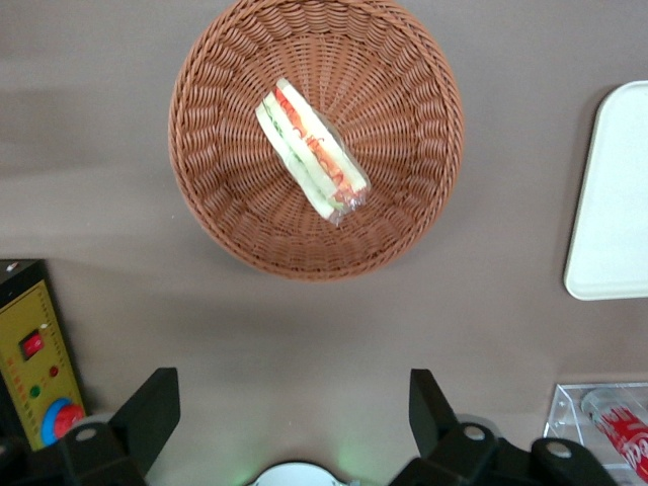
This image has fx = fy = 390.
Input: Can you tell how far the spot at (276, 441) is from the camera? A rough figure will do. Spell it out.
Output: Sixty-two centimetres
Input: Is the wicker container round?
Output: Yes, it is round
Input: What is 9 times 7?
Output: Nine times seven is 63.
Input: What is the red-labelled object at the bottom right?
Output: Bottle
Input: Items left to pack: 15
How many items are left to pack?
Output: 15 items
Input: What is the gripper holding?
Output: Nothing
